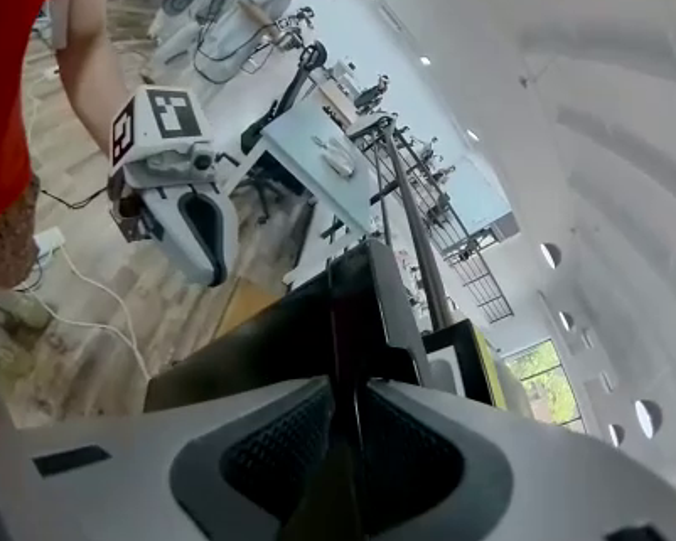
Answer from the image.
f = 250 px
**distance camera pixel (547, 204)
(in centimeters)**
Roughly 405.6 cm from the viewpoint.

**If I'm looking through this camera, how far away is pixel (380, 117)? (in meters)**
Its depth is about 2.090 m.

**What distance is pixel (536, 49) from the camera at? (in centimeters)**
It's about 214.8 cm away.

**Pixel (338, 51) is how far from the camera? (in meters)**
The depth is 4.198 m.

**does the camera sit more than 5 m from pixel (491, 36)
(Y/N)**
N

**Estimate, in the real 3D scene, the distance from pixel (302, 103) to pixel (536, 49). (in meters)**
Just about 3.519 m.

